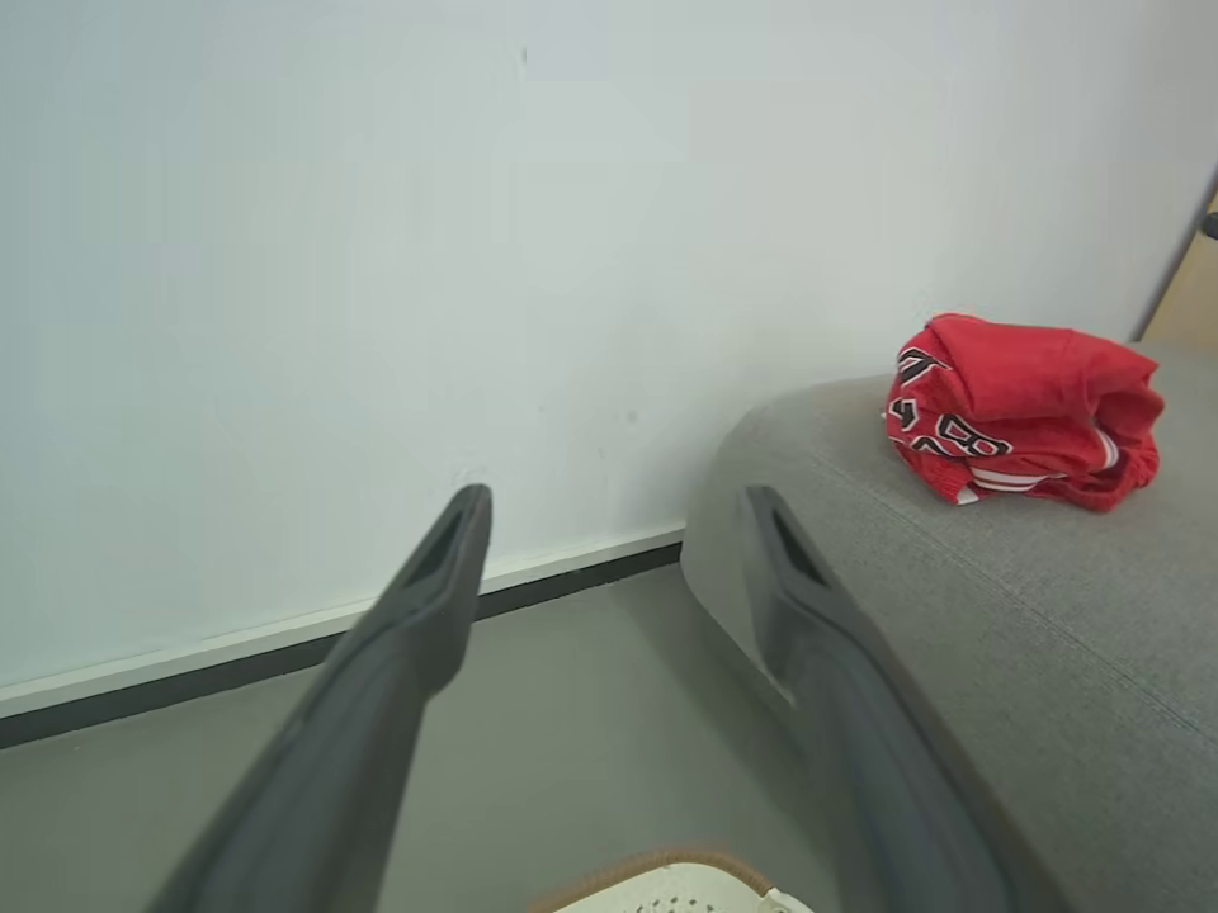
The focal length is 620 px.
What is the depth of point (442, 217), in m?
0.503
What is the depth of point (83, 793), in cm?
51.0
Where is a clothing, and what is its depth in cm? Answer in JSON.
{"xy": [1020, 405], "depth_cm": 41.3}
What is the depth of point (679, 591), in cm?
82.9
